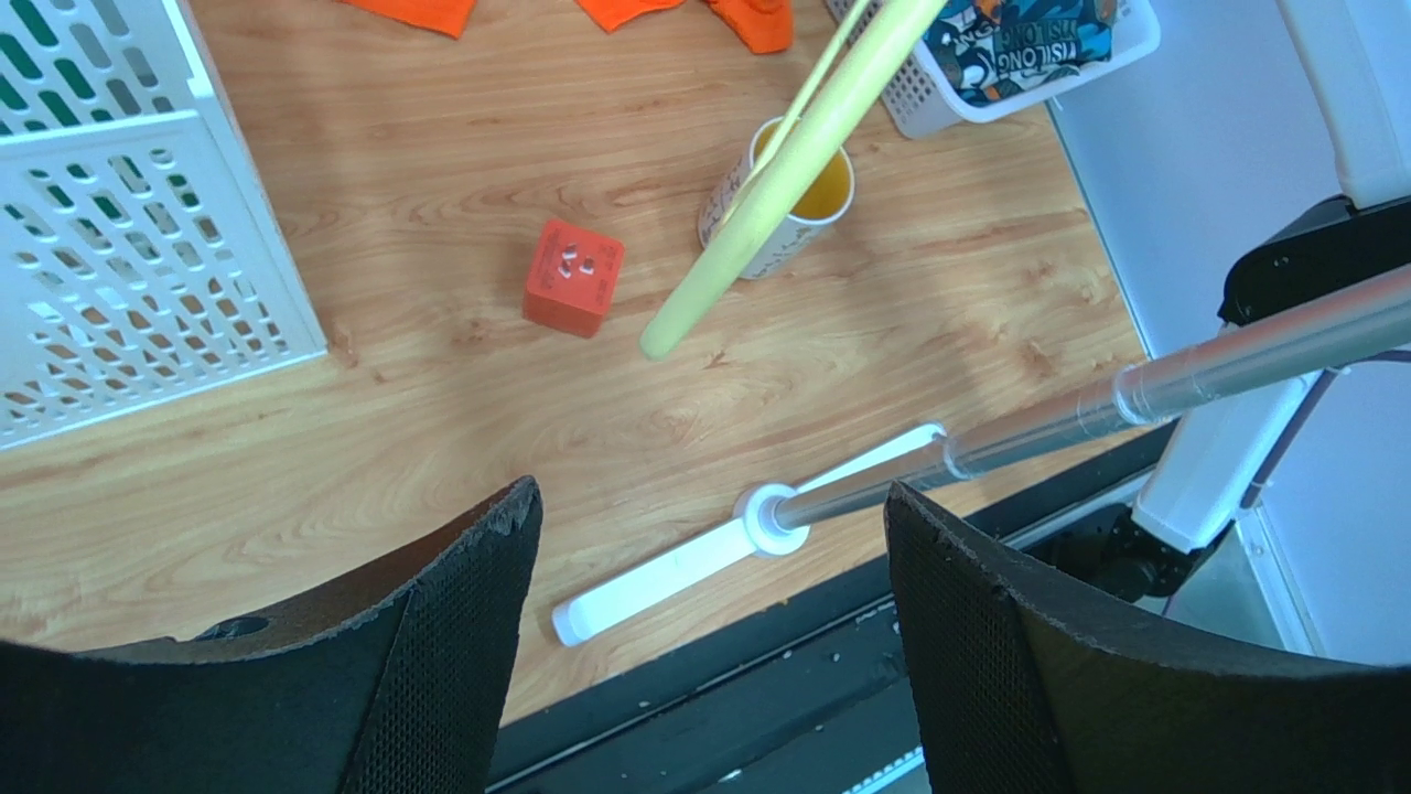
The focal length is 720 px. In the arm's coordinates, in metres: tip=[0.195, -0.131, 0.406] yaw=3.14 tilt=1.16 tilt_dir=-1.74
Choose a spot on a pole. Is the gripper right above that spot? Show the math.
Pole: at (1345, 326)
Going straight down, the gripper lands at: (517, 558)
Error right in the picture ≈ 0.171 m
Error up in the picture ≈ 0.050 m
Picture right, in the arm's axes = (cos(yaw), sin(yaw)) = (cos(3.14), sin(3.14)) = (-1.000, 0.002)
Picture up, in the arm's axes = (-sin(yaw), cos(yaw)) = (-0.002, -1.000)
Move = error right * picture right + error up * picture up = 0.171 * (-1.000, 0.002) + 0.050 * (-0.002, -1.000) = (-0.171, -0.050) m
Goal = tip + move = (0.195, -0.131) + (-0.171, -0.050) = (0.024, -0.181) m
Length of the move = sqrt((-0.171)^2 + (-0.050)^2) = 0.178 m
Lined up (within 0.02 m)? 0.178 >= 0.02, so no
